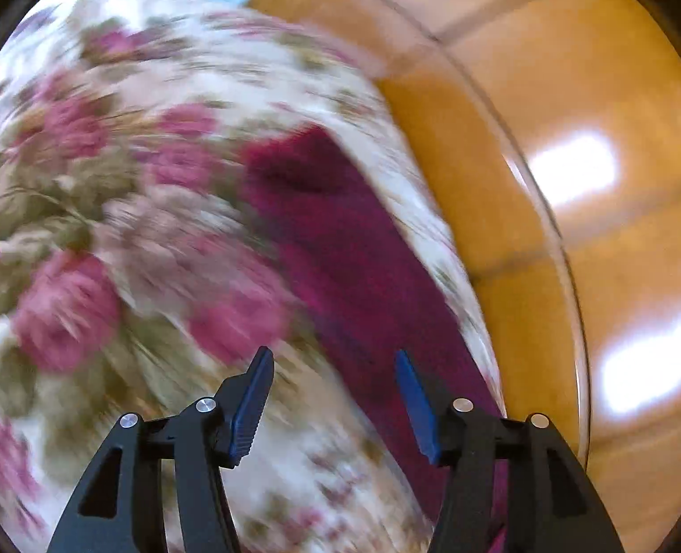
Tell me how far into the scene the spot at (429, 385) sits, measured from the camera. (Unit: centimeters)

8.7 cm

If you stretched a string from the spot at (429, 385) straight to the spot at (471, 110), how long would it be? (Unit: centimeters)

44.1 cm

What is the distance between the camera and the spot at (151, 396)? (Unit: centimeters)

9.6 cm

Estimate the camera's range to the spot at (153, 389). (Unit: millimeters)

98 mm

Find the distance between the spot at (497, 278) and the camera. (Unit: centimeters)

39.3 cm

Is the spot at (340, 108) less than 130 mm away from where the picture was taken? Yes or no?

no

